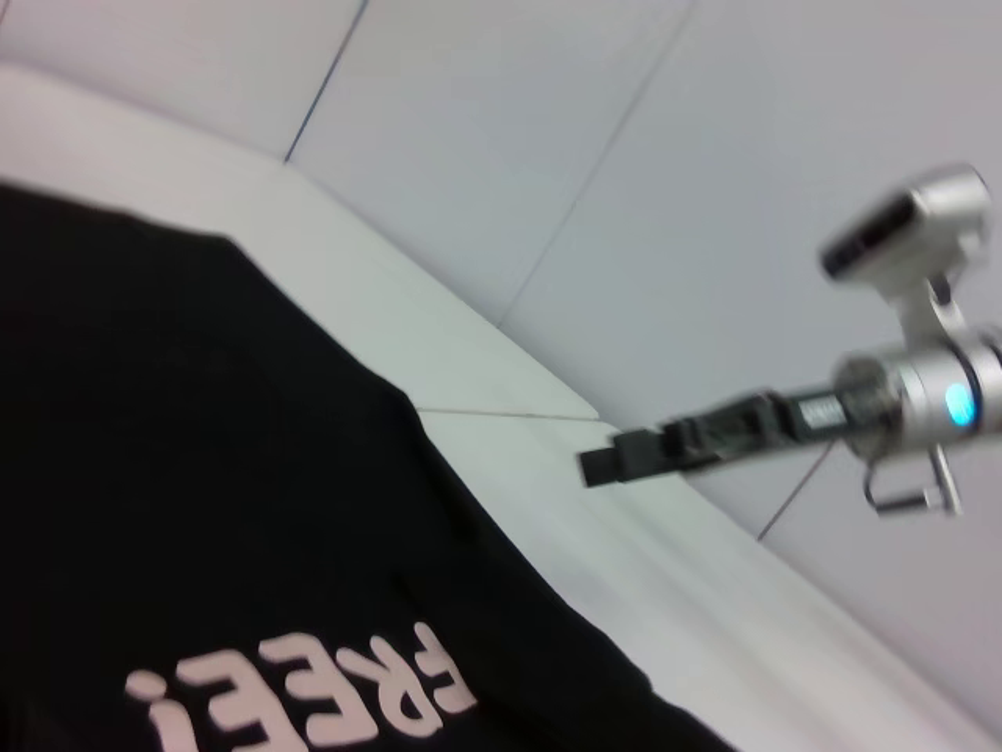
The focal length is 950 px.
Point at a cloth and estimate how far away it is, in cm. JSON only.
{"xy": [248, 563], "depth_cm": 40.8}
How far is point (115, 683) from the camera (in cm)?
31.1
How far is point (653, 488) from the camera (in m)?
0.859
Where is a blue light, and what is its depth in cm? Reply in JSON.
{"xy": [962, 408], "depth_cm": 48.7}
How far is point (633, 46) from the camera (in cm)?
97.4
